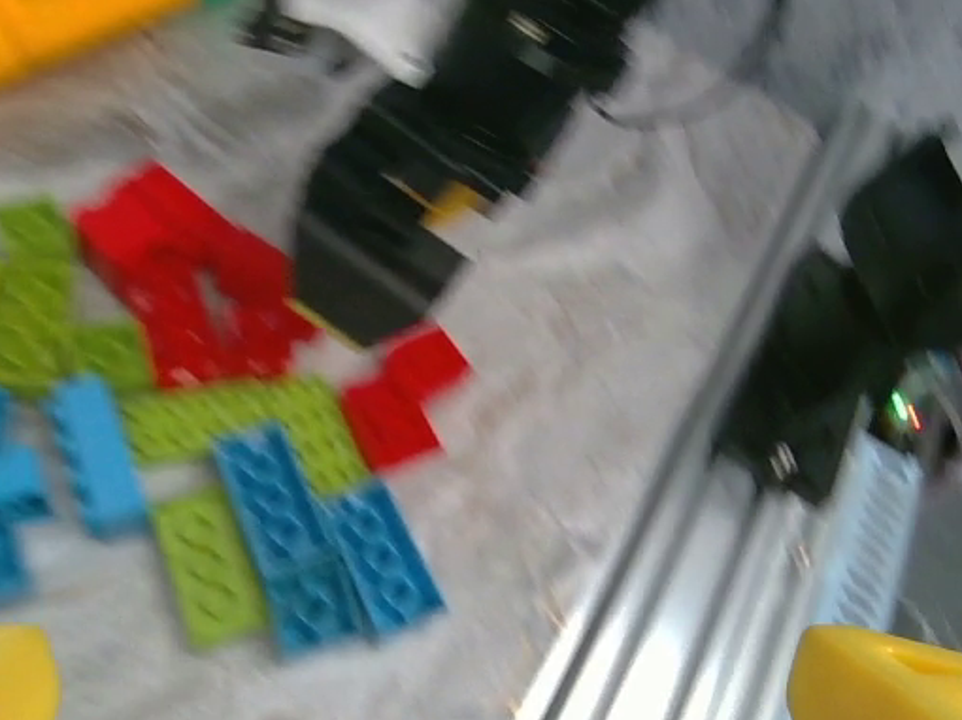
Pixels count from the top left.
Assuming grippers parked at each side edge of the image and the closer one picks things up, will the left gripper pick up the lime brick at (219, 594)? Return JSON.
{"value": "yes"}
A scanner reads this picture one horizontal line at a time, beginning with the top line. Which of the blue brick at (89, 434) or the lime brick at (219, 594) does it reach first? Return JSON.
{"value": "the blue brick"}
